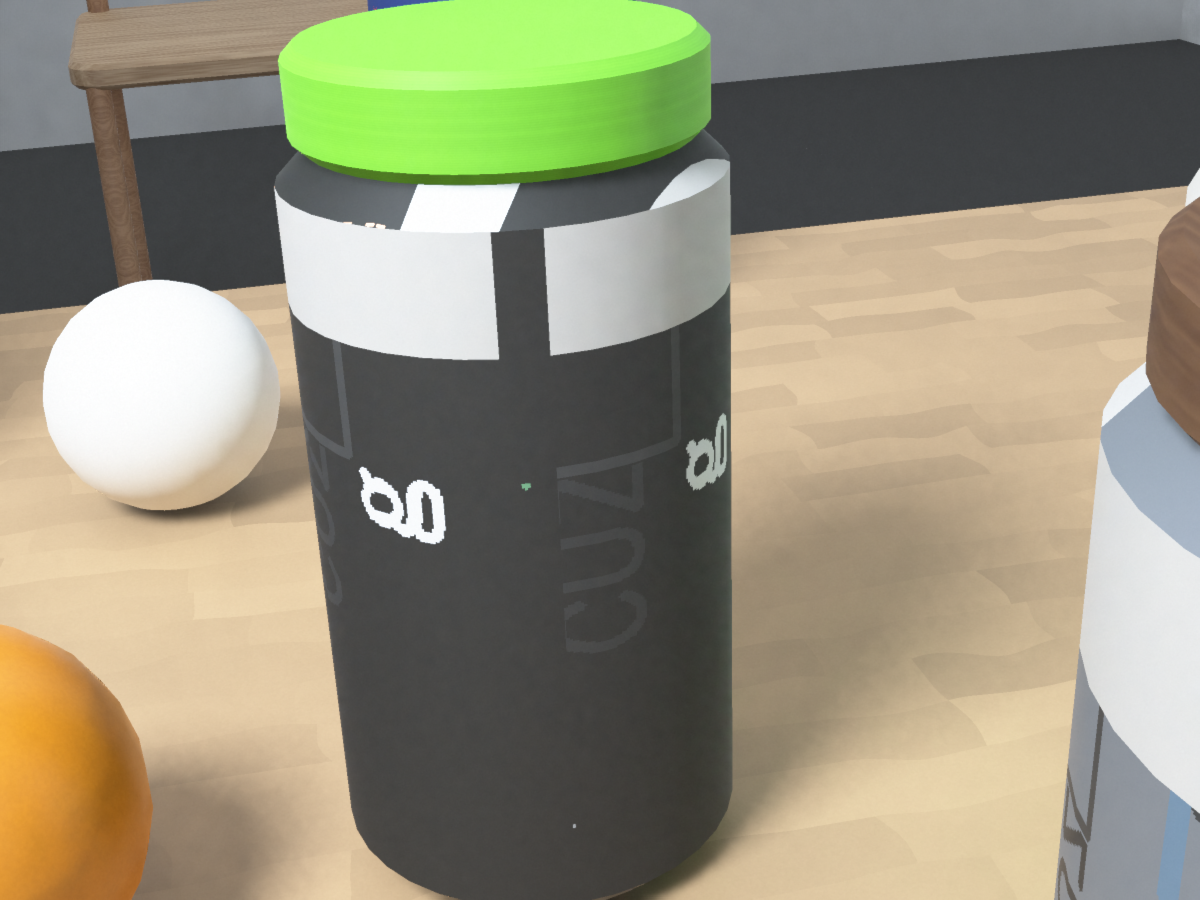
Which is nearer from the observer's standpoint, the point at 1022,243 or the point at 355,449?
the point at 355,449

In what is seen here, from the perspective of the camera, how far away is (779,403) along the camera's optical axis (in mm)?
454

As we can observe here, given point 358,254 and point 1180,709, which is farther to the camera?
point 358,254

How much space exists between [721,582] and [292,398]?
0.24 meters

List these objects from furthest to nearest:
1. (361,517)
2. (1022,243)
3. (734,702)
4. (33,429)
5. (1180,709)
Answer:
(1022,243) → (33,429) → (734,702) → (361,517) → (1180,709)

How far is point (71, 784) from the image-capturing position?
9.05 inches

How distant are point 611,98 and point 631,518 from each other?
0.06 metres

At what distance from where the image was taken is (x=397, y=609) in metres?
0.24

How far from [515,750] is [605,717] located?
0.048 feet

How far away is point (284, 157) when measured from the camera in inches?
129.58

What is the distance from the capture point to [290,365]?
0.49 metres

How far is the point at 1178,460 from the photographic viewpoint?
0.457ft

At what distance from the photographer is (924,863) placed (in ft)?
0.90

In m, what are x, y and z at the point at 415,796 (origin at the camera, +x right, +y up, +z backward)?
(-0.029, -0.055, -0.255)

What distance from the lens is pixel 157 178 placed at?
3.18 meters

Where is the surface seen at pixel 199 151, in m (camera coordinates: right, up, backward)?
(-0.833, 0.621, -3.365)

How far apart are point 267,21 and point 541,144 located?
195.9cm
